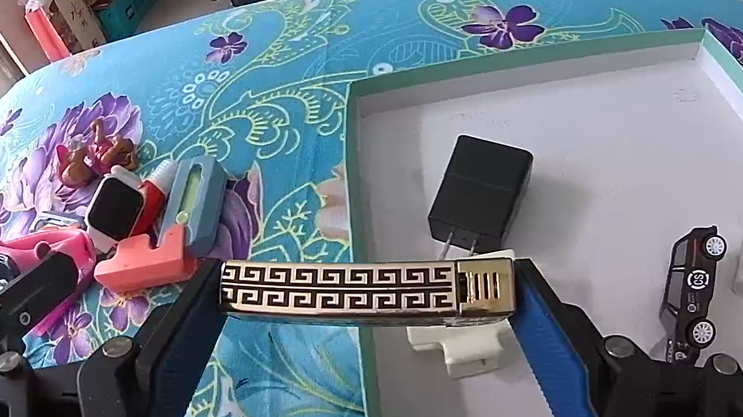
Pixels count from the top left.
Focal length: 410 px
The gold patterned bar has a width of 0.6 inches.
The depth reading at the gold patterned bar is 4.0 inches.
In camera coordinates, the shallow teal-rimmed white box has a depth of 9.7 inches.
